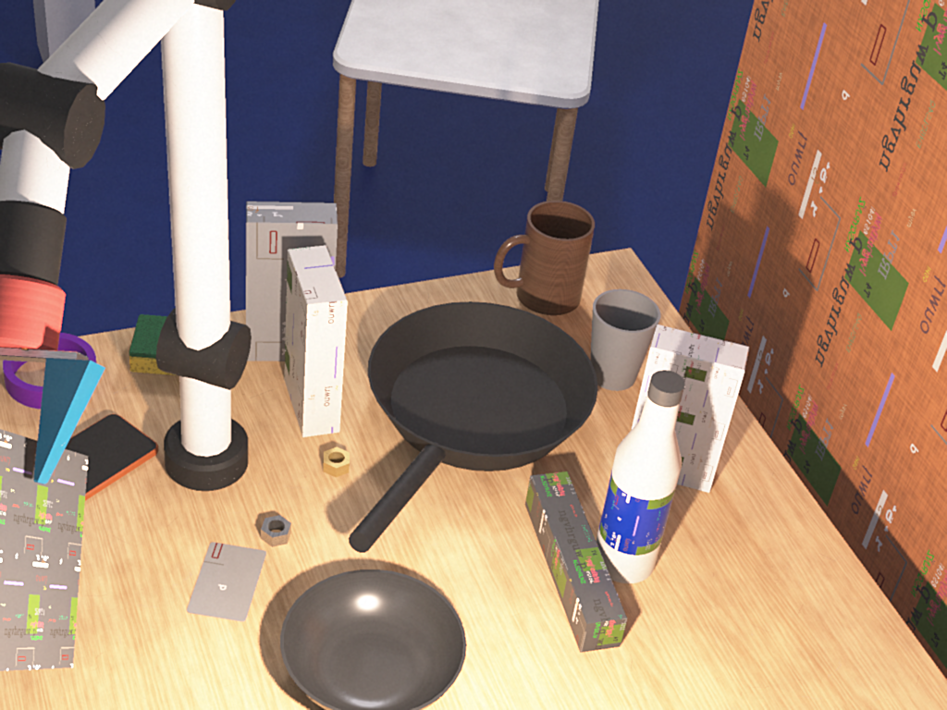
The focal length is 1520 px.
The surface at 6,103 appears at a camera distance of 1.06 metres.
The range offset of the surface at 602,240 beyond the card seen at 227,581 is 1.63 metres.
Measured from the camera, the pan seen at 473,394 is 1.61 metres away.
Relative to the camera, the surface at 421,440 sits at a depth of 1.50 metres.
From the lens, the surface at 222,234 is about 1.30 metres away.
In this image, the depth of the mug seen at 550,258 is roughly 1.68 metres.
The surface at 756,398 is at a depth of 1.82 metres.
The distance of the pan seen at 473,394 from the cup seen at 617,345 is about 0.16 metres.
